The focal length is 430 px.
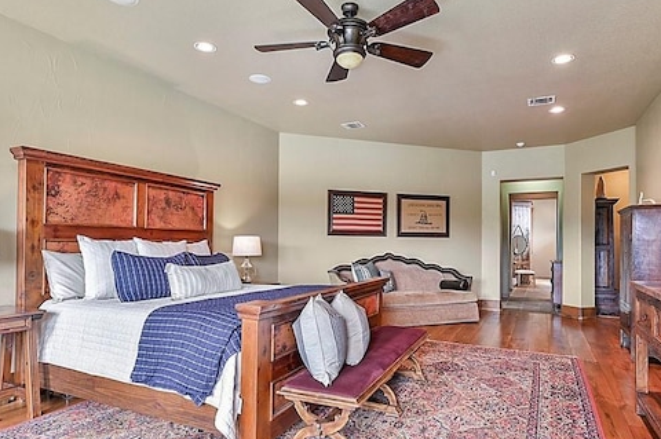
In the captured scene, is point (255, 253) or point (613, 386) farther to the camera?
point (255, 253)

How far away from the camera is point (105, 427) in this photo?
2647 mm

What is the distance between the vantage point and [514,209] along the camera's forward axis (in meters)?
13.1

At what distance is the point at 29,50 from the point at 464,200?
20.4ft

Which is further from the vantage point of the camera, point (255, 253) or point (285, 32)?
point (255, 253)

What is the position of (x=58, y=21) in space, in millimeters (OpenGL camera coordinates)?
(-2018, 1464, -3346)

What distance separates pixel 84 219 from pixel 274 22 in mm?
2216

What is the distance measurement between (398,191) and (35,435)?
5.70 meters

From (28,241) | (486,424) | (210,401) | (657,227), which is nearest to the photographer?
(210,401)

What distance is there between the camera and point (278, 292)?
3.65 meters

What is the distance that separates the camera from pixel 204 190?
496 centimetres

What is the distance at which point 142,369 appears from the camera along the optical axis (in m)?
2.46

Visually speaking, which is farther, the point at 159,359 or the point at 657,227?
the point at 657,227

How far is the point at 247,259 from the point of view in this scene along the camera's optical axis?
551 centimetres

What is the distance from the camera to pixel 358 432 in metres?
2.55

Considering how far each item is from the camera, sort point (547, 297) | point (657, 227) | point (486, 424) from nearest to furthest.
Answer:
point (486, 424)
point (657, 227)
point (547, 297)

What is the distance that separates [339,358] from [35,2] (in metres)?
3.16

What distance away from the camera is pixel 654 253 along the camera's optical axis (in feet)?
13.7

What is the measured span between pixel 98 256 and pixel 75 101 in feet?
4.63

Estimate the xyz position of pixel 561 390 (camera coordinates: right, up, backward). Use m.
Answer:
(1.81, -1.34, -3.27)

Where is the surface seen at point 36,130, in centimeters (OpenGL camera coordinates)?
(-232, 70, -350)

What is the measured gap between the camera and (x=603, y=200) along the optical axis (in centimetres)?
676

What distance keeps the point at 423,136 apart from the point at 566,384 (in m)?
4.15
